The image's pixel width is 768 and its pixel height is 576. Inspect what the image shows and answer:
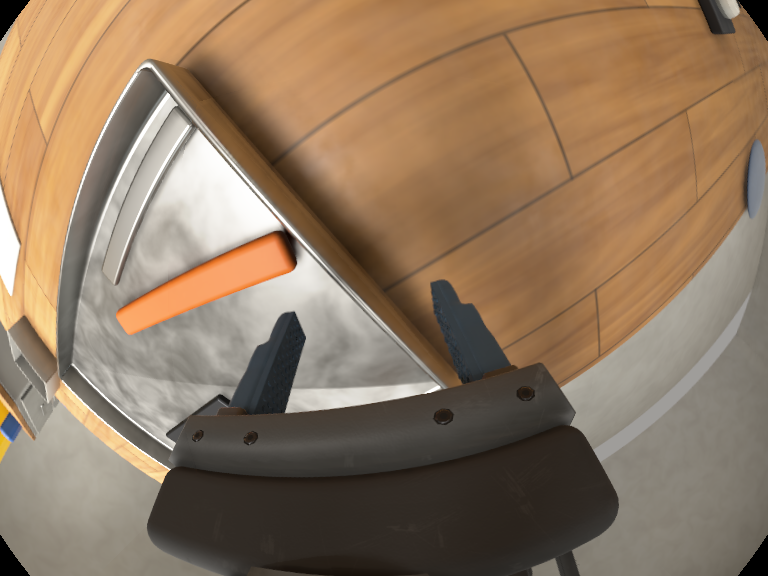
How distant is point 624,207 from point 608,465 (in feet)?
18.846

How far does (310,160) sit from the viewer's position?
0.518ft

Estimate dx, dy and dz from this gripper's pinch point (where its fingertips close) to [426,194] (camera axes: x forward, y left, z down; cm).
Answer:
(2.0, -3.9, -7.5)

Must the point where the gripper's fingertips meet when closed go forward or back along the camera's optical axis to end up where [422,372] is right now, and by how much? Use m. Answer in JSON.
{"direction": "forward", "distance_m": 0.091}

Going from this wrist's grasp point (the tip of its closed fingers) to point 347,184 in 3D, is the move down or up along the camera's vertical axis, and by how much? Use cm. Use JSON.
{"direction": "up", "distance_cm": 8.0}

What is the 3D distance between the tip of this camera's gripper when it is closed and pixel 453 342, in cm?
6.3

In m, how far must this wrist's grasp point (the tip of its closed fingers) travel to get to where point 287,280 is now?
0.073

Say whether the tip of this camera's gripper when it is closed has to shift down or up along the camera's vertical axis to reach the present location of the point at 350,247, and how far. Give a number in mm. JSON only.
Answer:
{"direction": "up", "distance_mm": 41}

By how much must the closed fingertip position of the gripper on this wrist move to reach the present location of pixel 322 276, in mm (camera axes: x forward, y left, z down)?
(39, 33, -21)

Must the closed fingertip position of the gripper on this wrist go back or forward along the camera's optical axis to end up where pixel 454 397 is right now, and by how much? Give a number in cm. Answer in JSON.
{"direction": "back", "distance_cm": 9.2}

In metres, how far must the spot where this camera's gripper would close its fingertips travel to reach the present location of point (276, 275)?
0.068

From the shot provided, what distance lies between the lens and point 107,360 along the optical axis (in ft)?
0.759

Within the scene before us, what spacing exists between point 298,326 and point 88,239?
0.796 feet

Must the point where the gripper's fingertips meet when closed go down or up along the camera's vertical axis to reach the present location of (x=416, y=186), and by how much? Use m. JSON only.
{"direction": "up", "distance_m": 0.079}

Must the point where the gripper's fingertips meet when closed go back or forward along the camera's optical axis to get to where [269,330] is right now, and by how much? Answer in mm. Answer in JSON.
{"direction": "forward", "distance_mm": 60}

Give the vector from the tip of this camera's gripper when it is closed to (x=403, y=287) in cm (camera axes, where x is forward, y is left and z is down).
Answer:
(5.3, -2.6, -1.4)

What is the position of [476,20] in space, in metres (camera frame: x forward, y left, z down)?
(0.112, -0.061, -0.176)

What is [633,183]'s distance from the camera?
0.546ft

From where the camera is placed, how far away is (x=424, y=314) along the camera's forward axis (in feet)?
0.719

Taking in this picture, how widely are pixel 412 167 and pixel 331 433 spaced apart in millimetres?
157
